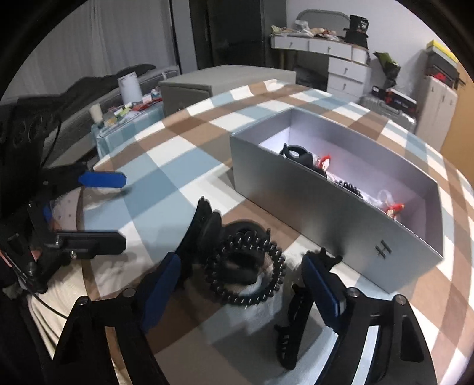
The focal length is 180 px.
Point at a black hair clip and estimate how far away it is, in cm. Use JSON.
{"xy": [231, 251], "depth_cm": 10.8}
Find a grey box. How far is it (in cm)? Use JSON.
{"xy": [326, 213], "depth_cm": 11.3}
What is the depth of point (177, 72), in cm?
130.4
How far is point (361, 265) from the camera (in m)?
0.111
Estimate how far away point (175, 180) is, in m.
0.204
